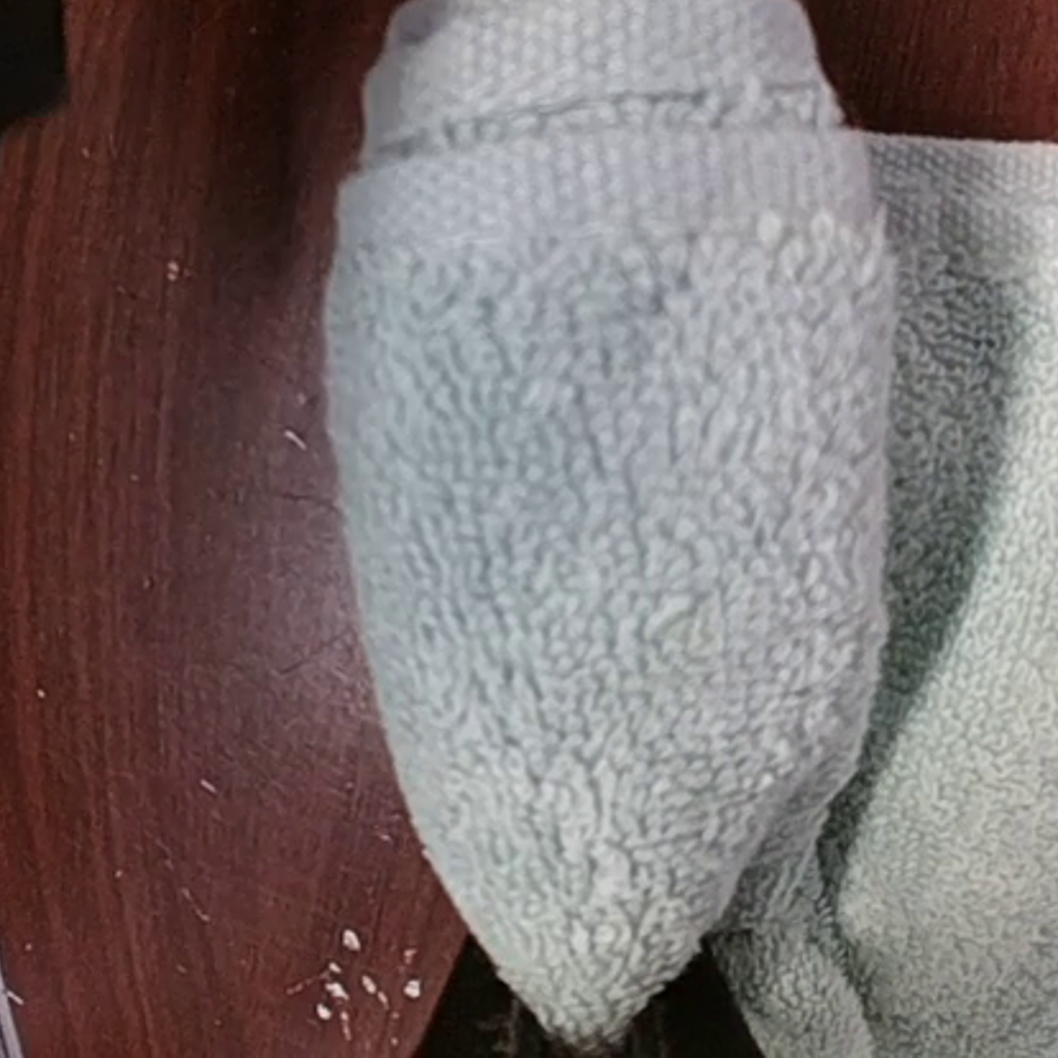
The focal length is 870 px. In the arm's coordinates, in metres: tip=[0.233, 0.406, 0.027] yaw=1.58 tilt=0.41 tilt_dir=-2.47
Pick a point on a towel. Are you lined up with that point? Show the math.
Towel: at (946, 686)
Spot straight below the gripper: (619, 836)
Offset right in the image ≈ 0.037 m
Offset up in the image ≈ 0.031 m
Image right, in the arm's axes = (cos(yaw), sin(yaw)) = (cos(1.58), sin(1.58)) = (-0.009, 1.000)
Image up, in the arm's axes = (-sin(yaw), cos(yaw)) = (-1.000, -0.009)
Move = offset right × image right + offset up × image up = 0.037 × (-0.009, 1.000) + 0.031 × (-1.000, -0.009) = (-0.031, 0.037) m
Goal = tip + move = (0.233, 0.406) + (-0.031, 0.037) = (0.202, 0.443) m
Distance to move = √((-0.031)² + 0.037²) = 0.048 m
Lined up (within 0.02 m)? 0.048 ≥ 0.02, so no
